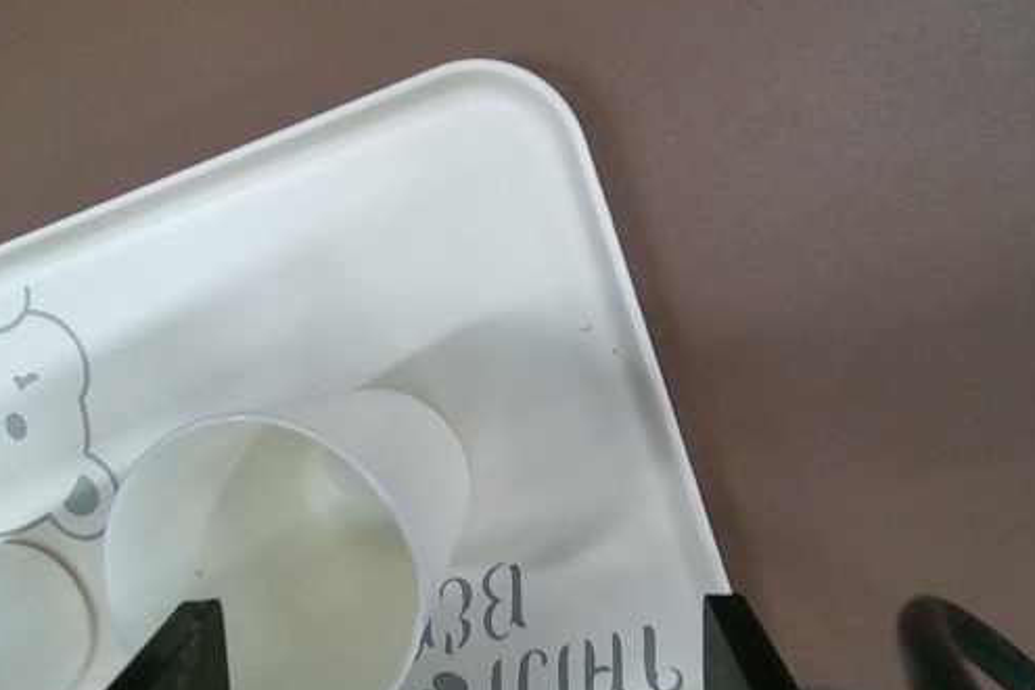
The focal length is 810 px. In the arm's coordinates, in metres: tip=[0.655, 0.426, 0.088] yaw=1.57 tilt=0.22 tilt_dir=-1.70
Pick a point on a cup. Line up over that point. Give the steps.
Cup: at (314, 511)
Where the gripper would land: (541, 484)
Error right in the image ≈ -0.073 m
Error up in the image ≈ -0.011 m
Image right, in the arm's axes = (cos(yaw), sin(yaw)) = (cos(1.57), sin(1.57)) = (0.001, 1.000)
Image up, in the arm's axes = (-sin(yaw), cos(yaw)) = (-1.000, 0.001)
Move = error right × image right + error up × image up = -0.073 × (0.001, 1.000) + (-0.011) × (-1.000, 0.001) = (0.011, -0.073) m
New position = tip + move = (0.655, 0.426) + (0.011, -0.073) = (0.666, 0.353) m
Length of the move = √(0.011² + (-0.073)²) = 0.074 m
Lined up before moving (within 0.02 m)? 0.074 ≥ 0.02, so no
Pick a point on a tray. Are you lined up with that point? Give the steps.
Tray: at (412, 239)
Where the gripper would land: (541, 484)
Error right in the image ≈ -0.039 m
Error up in the image ≈ 0.076 m
Image right, in the arm's axes = (cos(yaw), sin(yaw)) = (cos(1.57), sin(1.57)) = (0.001, 1.000)
Image up, in the arm's axes = (-sin(yaw), cos(yaw)) = (-1.000, 0.001)
Move = error right × image right + error up × image up = -0.039 × (0.001, 1.000) + 0.076 × (-1.000, 0.001) = (-0.076, -0.039) m
New position = tip + move = (0.655, 0.426) + (-0.076, -0.039) = (0.579, 0.387) m
Length of the move = √((-0.076)² + (-0.039)²) = 0.085 m
Lined up (within 0.02 m)? 0.085 ≥ 0.02, so no
